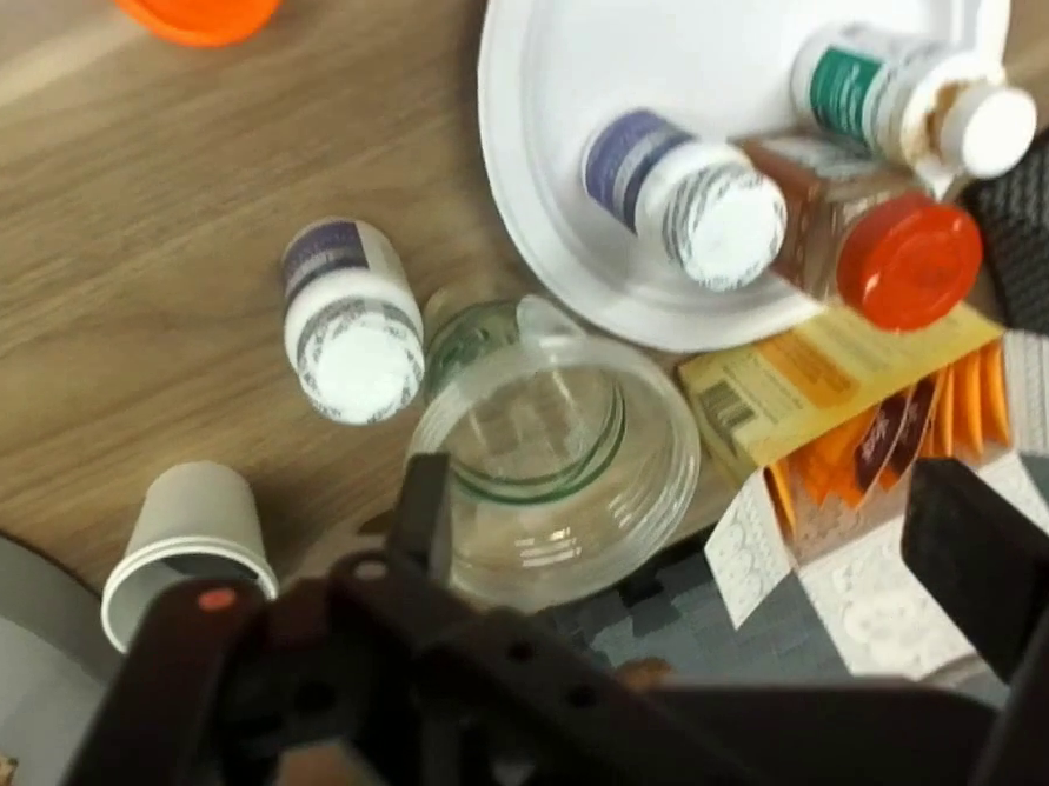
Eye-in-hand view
Q: If the white bottle at [675, 181] were packed so it is in the same image column as the white paper cup, would that mean pushing it left?
A: yes
Q: If a laser pointer held at the white paper cup put its dot on the white bottle at [675, 181], in which direction across the image was it shining, right or left?
A: right
